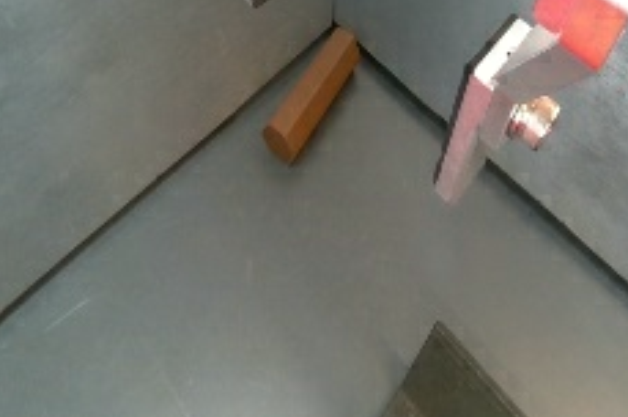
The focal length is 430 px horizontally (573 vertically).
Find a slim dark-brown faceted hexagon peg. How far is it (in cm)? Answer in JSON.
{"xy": [316, 94], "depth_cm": 34.2}
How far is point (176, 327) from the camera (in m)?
0.285
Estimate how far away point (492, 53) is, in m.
0.108
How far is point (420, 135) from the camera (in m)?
0.359
